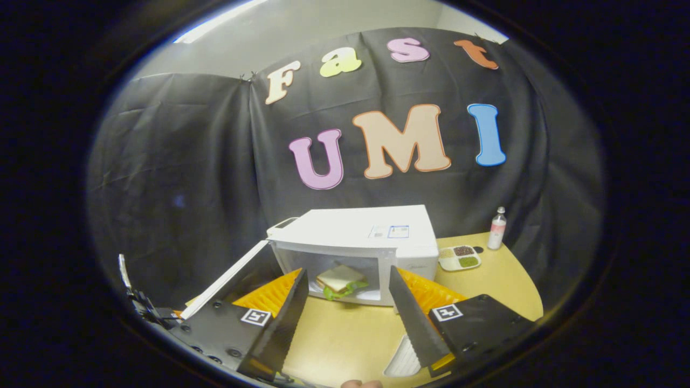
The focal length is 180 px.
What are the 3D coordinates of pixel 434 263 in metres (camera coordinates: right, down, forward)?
(0.160, 0.135, 0.266)

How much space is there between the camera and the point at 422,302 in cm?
8.6

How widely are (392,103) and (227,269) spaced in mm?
1396

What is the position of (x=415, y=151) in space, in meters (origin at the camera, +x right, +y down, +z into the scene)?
(0.283, -0.217, 0.646)

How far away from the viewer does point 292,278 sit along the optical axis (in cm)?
12.5

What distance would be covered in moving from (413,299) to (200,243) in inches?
44.80

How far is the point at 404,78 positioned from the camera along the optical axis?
56.0cm

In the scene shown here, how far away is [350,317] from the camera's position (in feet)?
1.218

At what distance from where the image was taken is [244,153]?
34.49 inches

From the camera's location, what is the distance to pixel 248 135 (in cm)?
87.6

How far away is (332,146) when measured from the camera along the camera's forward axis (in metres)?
0.759

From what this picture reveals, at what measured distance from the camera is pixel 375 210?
558 millimetres

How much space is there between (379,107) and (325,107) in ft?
0.839

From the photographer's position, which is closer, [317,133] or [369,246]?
[369,246]

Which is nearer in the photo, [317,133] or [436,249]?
[436,249]

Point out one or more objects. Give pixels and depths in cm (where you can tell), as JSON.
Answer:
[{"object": "white microwave oven", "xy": [372, 242], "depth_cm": 34.5}, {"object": "counter", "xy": [345, 339]}, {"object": "sandwich", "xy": [339, 280], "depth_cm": 43.7}]

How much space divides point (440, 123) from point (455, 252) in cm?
57.9

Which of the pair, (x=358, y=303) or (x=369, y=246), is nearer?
(x=369, y=246)
